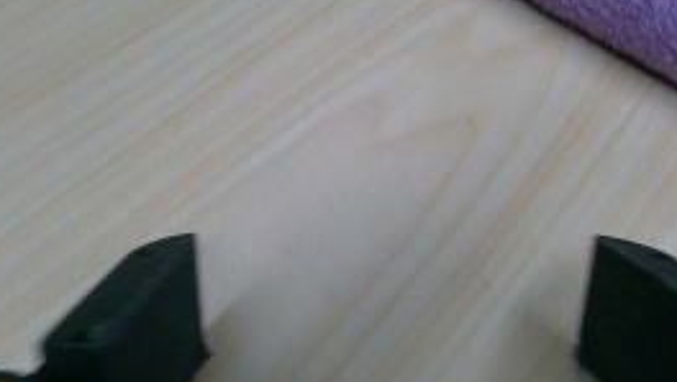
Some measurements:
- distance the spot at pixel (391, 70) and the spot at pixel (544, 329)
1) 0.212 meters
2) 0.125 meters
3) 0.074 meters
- 3
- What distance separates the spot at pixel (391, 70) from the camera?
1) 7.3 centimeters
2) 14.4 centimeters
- 2
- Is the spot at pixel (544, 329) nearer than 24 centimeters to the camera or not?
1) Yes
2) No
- 1
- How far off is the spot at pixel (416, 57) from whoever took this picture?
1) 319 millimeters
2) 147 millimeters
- 2
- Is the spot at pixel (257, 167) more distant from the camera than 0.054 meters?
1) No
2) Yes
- 2
